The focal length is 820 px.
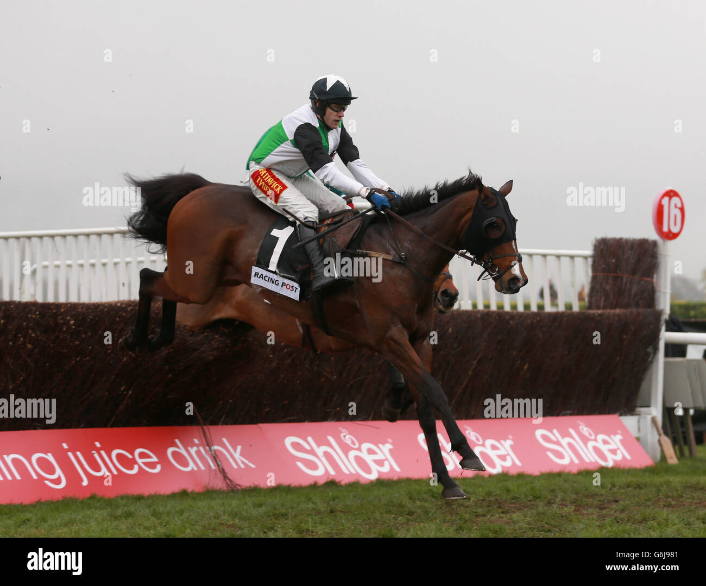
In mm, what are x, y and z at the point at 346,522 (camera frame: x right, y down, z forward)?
(-40, 1351, 4859)

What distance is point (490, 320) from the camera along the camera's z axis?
27.5 feet

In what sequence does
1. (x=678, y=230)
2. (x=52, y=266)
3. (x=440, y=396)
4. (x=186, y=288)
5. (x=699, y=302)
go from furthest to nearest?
(x=699, y=302) → (x=678, y=230) → (x=52, y=266) → (x=186, y=288) → (x=440, y=396)

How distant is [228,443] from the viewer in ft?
21.9

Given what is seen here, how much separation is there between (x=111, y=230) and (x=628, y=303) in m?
5.76

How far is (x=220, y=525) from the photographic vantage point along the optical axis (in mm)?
4750

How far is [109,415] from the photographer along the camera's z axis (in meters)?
6.59

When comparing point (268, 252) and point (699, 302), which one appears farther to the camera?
point (699, 302)

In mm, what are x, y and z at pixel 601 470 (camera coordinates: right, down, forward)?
(2352, 1676, 7805)

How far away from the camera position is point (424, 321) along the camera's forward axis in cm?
558

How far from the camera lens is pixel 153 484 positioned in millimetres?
6227

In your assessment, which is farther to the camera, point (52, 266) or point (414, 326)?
point (52, 266)

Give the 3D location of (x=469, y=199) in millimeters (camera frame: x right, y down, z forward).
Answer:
(765, -613, 5414)

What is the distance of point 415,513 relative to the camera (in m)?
5.13

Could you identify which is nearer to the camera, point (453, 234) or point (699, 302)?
point (453, 234)

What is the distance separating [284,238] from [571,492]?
2759 millimetres

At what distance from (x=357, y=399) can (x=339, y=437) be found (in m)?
0.54

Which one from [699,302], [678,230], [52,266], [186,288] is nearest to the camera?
[186,288]

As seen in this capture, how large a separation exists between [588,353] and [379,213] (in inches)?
165

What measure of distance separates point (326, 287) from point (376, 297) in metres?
0.35

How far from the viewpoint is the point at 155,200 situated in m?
6.56

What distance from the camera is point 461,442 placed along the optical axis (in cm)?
489

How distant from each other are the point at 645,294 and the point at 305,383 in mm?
4399
